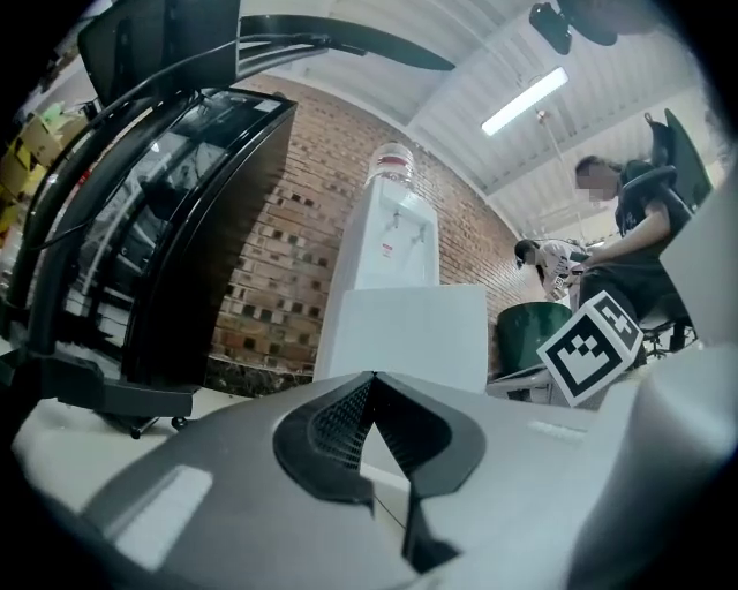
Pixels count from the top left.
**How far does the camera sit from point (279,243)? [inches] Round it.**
Its depth is about 27 inches.

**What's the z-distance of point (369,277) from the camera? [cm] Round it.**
42 centimetres, roughly.

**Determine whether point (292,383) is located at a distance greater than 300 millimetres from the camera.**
Yes.

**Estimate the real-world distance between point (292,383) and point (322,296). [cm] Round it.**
The distance is about 37 centimetres.

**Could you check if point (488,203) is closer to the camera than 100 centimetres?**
No.

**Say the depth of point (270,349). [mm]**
The depth is 595 millimetres.

